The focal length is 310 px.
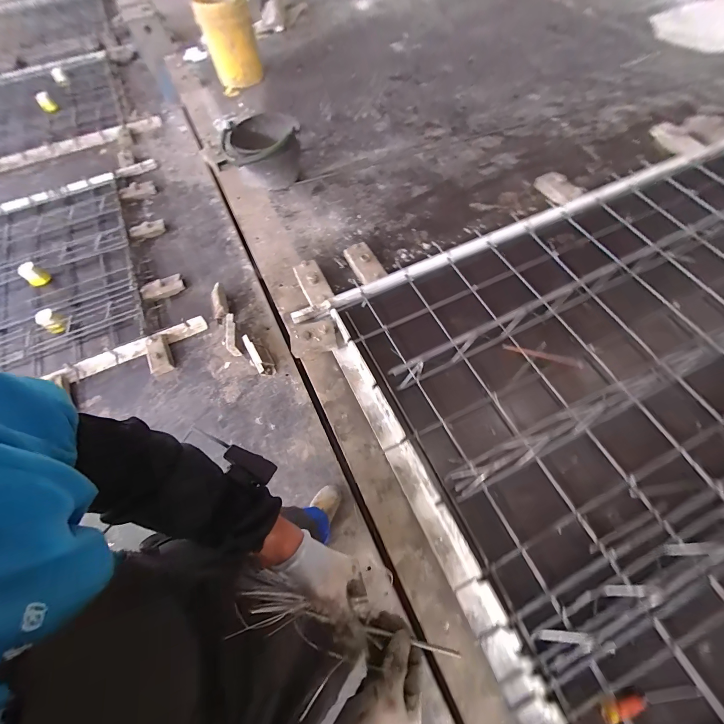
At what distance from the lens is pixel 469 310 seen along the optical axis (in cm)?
118.0

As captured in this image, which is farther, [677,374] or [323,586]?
[677,374]

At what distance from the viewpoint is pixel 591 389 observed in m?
0.999

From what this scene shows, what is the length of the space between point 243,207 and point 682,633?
2.048 meters

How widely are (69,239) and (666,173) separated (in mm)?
3292

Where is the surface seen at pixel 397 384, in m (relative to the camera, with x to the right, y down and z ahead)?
(0.116, 0.073, 1.027)

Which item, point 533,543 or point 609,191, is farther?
point 609,191

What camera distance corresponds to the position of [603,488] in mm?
868

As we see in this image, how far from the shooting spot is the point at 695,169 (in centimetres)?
147.8

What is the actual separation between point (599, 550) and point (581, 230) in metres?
1.171

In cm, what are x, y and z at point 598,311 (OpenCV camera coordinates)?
(87.4, -18.9, 115.8)

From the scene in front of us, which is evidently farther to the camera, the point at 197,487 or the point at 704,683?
the point at 704,683

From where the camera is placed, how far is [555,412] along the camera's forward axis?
3.246ft

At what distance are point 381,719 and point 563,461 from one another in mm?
830

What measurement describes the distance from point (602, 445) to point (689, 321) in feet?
2.075

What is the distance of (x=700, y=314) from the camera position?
43.40 inches

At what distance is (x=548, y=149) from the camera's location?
5.204 feet

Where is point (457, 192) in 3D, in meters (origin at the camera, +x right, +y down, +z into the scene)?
(0.445, -0.788, 1.455)

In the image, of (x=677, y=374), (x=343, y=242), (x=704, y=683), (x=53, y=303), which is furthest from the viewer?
(x=53, y=303)

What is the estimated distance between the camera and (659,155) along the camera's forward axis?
1.586 meters

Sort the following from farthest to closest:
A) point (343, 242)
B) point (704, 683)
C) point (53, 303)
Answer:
point (53, 303) > point (343, 242) > point (704, 683)

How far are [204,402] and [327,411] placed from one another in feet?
2.678

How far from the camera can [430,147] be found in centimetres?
162.6
